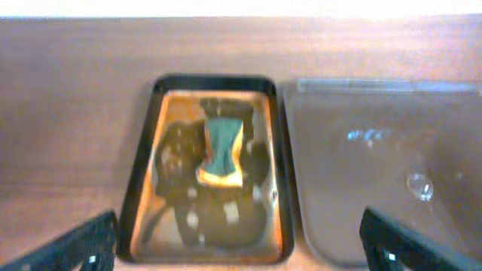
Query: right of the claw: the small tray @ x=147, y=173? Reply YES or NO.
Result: NO
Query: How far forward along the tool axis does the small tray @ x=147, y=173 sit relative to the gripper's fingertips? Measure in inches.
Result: Still 7.9 in.
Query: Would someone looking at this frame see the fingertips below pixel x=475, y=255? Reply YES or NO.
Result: NO.
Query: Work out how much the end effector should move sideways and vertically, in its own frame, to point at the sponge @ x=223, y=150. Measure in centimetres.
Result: Aligning the claw with the sponge @ x=223, y=150 in gripper coordinates takes 2.4 cm to the left and 8.9 cm down.
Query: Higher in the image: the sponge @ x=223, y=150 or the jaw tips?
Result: The sponge @ x=223, y=150 is higher in the image.
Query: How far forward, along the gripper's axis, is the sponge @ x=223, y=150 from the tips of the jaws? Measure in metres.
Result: Estimated 0.214 m.
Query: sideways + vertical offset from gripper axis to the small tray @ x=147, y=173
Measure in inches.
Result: Move the gripper 4.9 in to the left and 4.5 in down.
